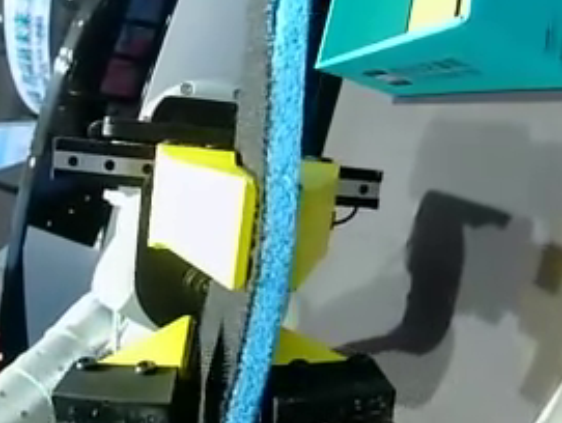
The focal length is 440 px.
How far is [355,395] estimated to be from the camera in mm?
79

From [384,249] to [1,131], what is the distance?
7.392 m

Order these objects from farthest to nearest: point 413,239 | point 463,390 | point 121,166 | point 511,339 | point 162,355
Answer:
point 413,239 > point 463,390 > point 511,339 > point 121,166 > point 162,355

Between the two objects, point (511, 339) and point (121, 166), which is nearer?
point (121, 166)

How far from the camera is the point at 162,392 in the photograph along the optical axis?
0.256 feet

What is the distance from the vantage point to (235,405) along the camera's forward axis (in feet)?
0.249

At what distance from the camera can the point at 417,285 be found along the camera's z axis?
1.655 feet

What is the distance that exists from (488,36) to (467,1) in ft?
0.108

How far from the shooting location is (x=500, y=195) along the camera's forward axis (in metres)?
0.403

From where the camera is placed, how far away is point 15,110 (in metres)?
6.352

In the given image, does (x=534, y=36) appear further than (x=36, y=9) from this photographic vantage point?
No

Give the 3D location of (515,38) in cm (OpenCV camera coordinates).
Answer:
(18.9, -12.8, 29.3)

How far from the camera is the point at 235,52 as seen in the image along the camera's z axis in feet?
7.953

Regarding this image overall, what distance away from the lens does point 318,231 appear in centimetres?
10.3

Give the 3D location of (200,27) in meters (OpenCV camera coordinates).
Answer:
(-0.451, -1.052, 2.341)

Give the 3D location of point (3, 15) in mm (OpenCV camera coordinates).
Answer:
(-4433, -3099, 5540)

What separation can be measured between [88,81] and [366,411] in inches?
105.65

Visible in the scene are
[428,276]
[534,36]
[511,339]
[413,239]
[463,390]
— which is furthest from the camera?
[413,239]

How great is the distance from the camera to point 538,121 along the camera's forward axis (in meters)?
0.365

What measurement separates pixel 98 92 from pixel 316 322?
2.230m

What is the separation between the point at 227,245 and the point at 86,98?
8.767 ft

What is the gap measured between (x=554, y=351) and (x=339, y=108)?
69.0 centimetres

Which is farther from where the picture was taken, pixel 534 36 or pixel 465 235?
pixel 465 235
